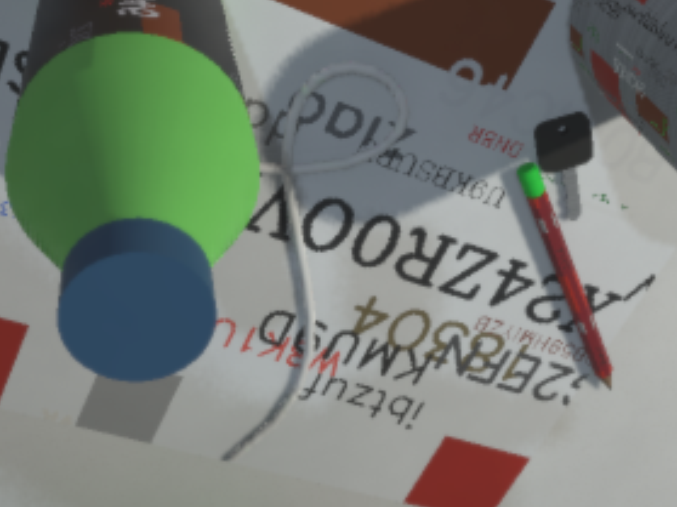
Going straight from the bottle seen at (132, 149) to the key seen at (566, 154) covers 24 cm.
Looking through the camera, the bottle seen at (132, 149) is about 22 cm away.
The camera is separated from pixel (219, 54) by 27 cm.
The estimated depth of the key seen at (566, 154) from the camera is 42 cm.
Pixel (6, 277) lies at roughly 41 cm from the camera.
